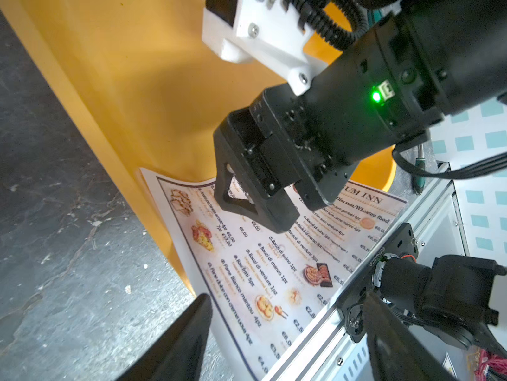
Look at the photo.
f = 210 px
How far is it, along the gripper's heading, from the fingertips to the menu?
0.042 meters
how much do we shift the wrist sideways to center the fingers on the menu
left by 0.010 meters
